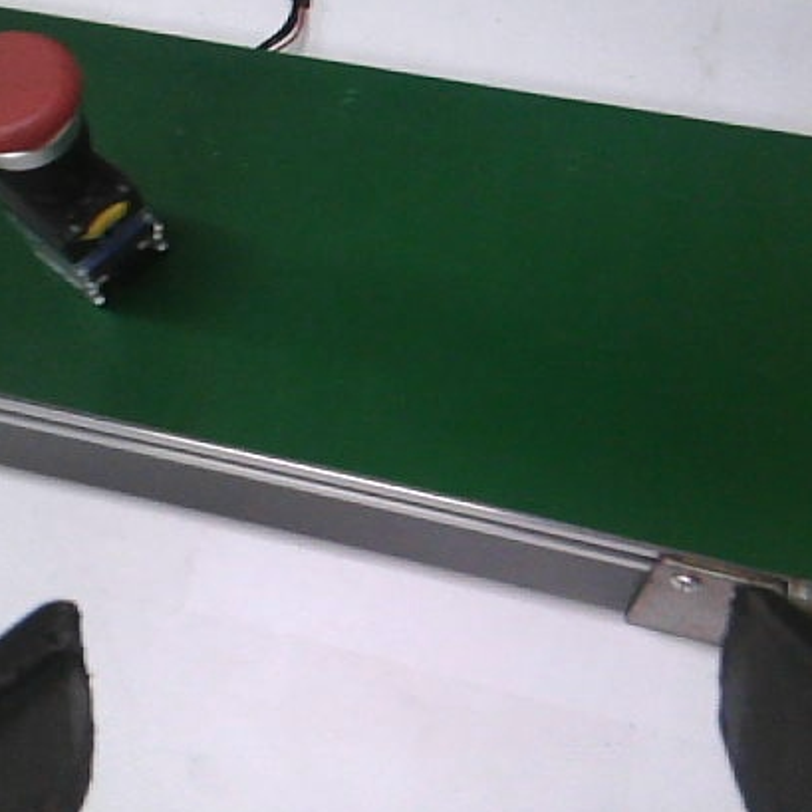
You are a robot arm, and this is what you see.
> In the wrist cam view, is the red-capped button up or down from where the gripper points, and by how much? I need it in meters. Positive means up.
0.059
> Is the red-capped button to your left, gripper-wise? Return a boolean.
True
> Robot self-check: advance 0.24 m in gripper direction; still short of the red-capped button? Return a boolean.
False
